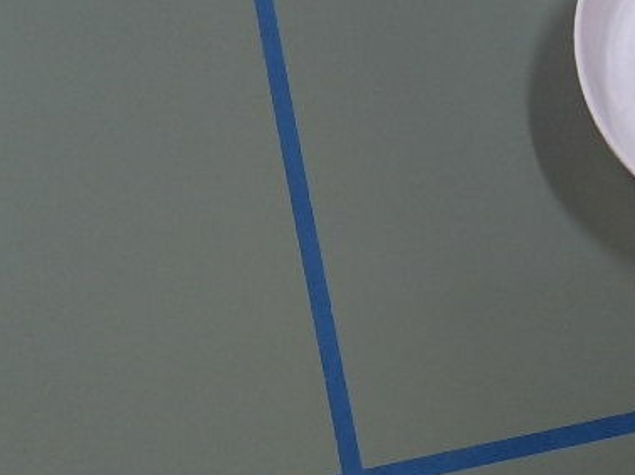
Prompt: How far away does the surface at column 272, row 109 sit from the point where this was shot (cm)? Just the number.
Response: 41.6

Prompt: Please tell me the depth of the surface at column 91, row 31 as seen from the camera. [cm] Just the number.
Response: 42.8

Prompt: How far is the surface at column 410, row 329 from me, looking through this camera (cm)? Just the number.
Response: 38.7

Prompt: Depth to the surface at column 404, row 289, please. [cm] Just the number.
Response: 39.2

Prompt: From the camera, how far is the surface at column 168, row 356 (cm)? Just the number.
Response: 38.7

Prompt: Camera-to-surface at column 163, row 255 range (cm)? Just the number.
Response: 39.9

